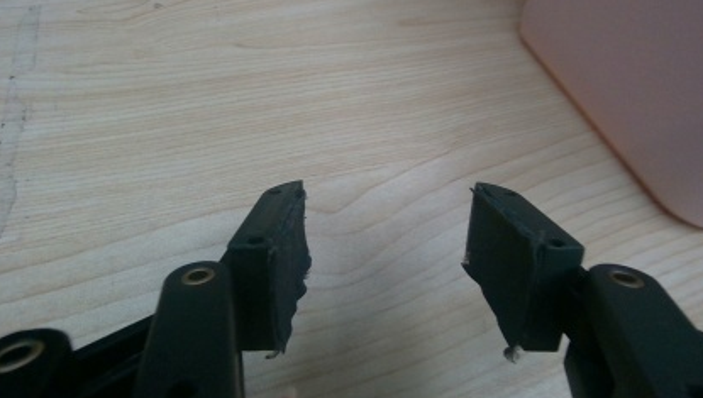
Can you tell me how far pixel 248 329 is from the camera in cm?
7.7

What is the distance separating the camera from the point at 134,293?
0.406 feet

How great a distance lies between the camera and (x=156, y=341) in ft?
0.180

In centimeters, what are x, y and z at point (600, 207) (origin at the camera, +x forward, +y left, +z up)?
(15.0, -10.3, -0.3)

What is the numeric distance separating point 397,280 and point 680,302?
10.2 cm

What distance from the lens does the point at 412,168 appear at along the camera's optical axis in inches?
6.15

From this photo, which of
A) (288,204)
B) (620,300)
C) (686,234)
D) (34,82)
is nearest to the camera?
(620,300)

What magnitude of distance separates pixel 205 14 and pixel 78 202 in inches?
4.94

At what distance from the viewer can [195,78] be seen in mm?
179

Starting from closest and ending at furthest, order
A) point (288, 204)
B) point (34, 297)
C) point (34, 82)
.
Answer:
point (288, 204) < point (34, 297) < point (34, 82)

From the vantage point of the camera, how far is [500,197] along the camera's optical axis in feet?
0.308

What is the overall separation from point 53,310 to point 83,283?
0.011 metres

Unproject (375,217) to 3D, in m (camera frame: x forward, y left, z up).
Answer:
(0.143, -0.009, -0.007)

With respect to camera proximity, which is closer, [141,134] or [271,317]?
[271,317]

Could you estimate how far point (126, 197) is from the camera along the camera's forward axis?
14.3cm

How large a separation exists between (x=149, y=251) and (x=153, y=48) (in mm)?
116

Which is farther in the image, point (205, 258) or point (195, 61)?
point (195, 61)

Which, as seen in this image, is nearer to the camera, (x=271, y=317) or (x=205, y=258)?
(x=271, y=317)

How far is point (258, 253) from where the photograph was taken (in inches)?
2.86

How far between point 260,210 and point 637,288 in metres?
0.078

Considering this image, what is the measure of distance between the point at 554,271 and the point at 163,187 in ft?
0.454

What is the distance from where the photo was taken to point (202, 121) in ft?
0.541

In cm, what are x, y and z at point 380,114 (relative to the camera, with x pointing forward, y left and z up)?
(17.2, -1.3, 4.0)
